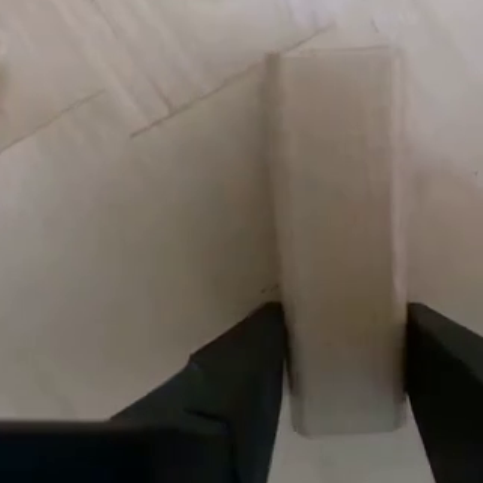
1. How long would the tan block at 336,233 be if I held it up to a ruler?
~0.079 m
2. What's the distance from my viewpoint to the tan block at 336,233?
~0.089 m
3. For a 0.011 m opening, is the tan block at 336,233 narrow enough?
nope
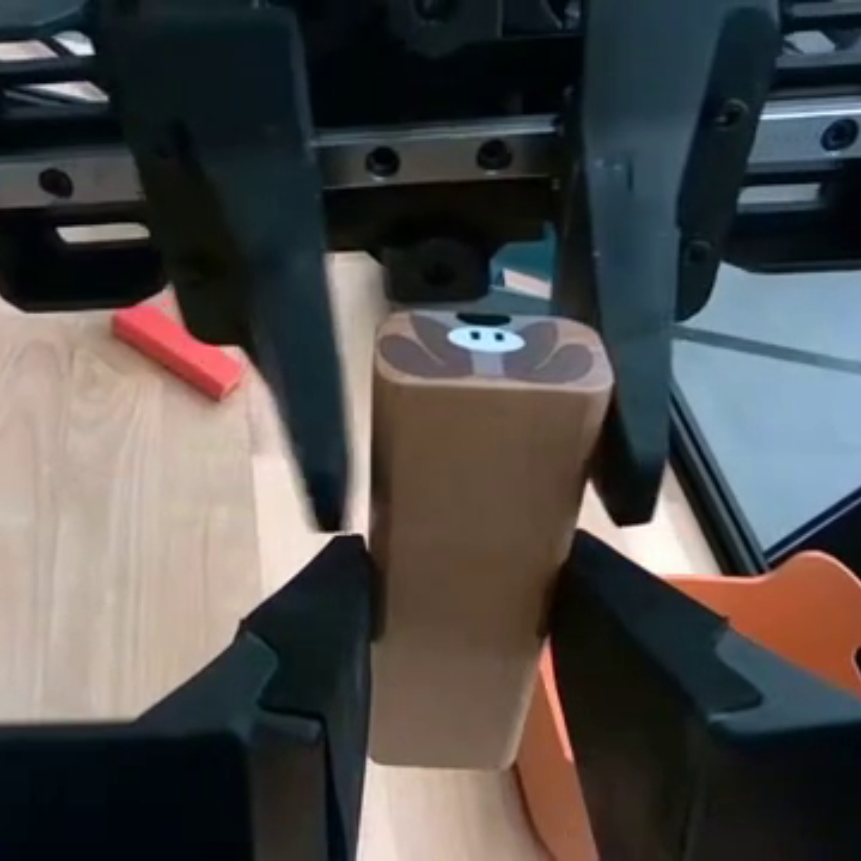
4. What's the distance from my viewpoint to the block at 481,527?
~0.092 m
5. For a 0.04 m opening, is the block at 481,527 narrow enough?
yep
